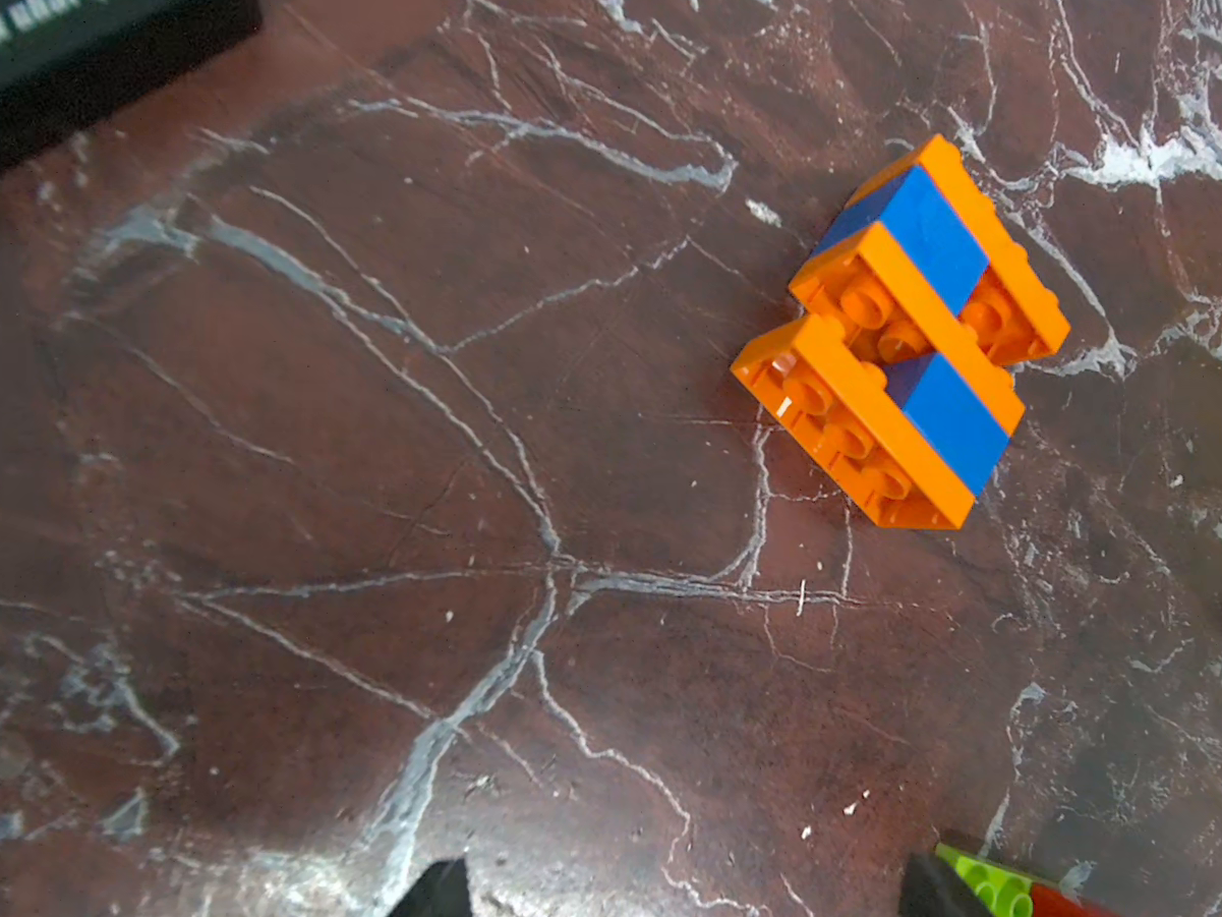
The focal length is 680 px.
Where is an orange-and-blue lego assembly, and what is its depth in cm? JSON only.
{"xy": [885, 381], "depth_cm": 16.7}
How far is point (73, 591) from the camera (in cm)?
12.6
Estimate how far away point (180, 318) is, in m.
0.133
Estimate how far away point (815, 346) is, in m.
0.156
